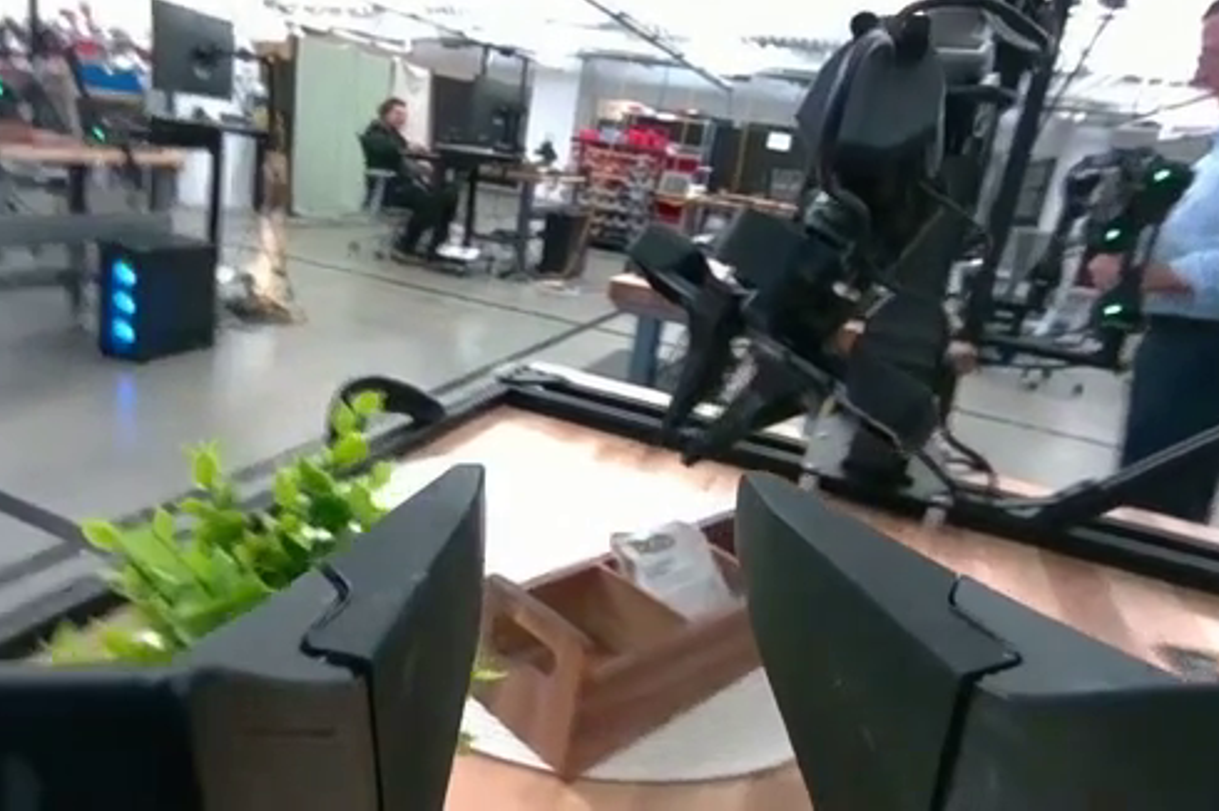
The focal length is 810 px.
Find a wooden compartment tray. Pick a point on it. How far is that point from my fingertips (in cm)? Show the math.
Where the fingertips would meet: pixel (629, 510), depth ≈ 11.0 cm
Wooden compartment tray: pixel (580, 645), depth ≈ 34.5 cm
Forward = object depth - fingertip depth = 34.5 - 11.0 = 23.5 cm
Right of the fingertips ≈ 0.1 cm
Down from the fingertips ≈ 9.9 cm
Straight-line distance = sqrt(forward^2 + right^2 + down^2) = sqrt(23.5^2 + 0.1^2 + 9.9^2) = 25.5 cm
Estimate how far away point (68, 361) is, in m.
3.506
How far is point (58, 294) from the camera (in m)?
4.408
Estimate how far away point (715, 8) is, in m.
5.038
